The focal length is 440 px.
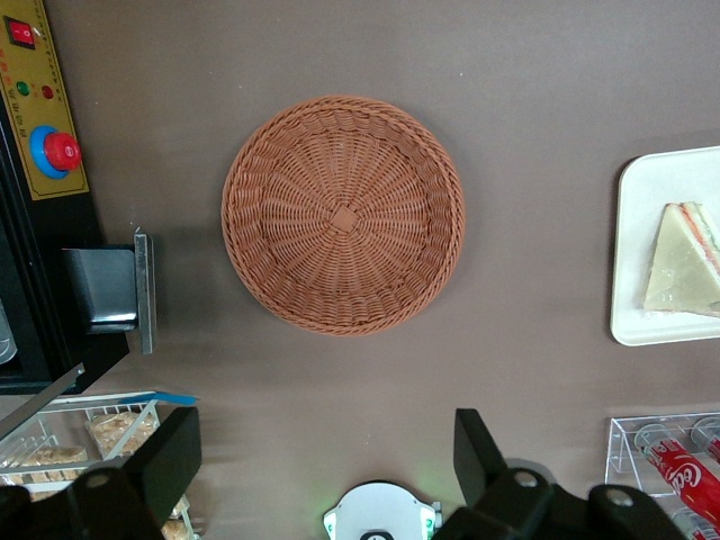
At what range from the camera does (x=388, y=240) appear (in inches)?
22.46

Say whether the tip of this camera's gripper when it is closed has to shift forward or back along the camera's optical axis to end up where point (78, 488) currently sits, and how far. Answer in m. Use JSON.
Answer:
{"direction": "back", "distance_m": 0.062}

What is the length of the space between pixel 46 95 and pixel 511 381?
2.318ft

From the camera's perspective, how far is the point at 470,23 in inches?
19.63

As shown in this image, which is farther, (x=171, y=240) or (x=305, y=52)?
(x=171, y=240)

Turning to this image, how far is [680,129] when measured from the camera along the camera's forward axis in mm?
529

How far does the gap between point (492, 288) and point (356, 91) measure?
1.032ft

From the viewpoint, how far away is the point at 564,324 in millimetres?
619

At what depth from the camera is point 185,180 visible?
568mm

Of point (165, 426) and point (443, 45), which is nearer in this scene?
point (165, 426)

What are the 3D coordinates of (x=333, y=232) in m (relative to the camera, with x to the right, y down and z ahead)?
(-0.038, -0.057, 0.569)

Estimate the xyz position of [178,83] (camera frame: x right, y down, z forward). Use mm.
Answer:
(-226, -234, 529)

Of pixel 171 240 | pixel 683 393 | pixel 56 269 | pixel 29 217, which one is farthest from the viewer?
pixel 683 393

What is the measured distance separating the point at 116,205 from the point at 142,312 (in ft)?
0.517

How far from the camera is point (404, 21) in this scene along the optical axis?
500 mm

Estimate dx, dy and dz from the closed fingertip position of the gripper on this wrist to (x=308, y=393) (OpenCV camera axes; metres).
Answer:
(-0.071, 0.128, 0.507)

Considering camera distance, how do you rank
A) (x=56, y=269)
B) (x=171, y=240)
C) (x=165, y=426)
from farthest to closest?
(x=171, y=240)
(x=56, y=269)
(x=165, y=426)

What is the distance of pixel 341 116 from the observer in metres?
0.500

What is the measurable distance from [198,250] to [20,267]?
19.8 centimetres

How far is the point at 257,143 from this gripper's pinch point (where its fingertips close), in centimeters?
41.0

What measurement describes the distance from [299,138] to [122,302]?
0.307 m

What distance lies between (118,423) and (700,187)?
0.875m

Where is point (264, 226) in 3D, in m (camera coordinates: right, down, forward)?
(-0.128, -0.064, 0.570)

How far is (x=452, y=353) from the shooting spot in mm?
640

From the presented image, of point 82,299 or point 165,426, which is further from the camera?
point 82,299

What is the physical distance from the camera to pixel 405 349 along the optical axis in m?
0.640

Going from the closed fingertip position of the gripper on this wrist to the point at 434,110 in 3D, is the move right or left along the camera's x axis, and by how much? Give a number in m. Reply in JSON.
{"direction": "right", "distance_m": 0.100}
